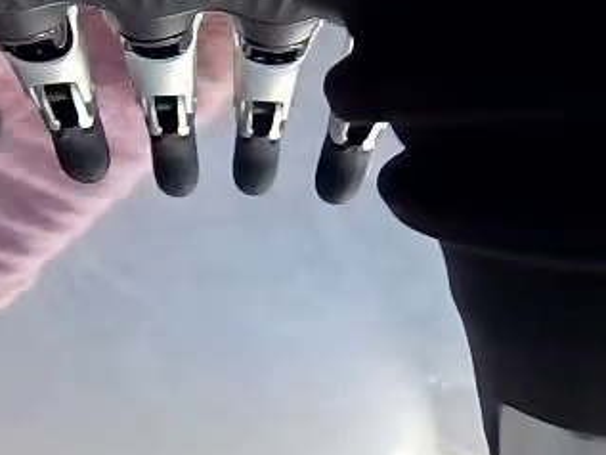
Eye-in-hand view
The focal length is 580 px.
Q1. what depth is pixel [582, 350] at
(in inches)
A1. 2.6 inches

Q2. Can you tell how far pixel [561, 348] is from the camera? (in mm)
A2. 67 millimetres

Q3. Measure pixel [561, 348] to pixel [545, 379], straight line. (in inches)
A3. 0.2 inches

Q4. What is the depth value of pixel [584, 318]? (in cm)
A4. 6.3 centimetres

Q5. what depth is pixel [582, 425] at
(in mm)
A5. 70 millimetres

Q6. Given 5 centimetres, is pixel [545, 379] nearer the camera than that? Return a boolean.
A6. false

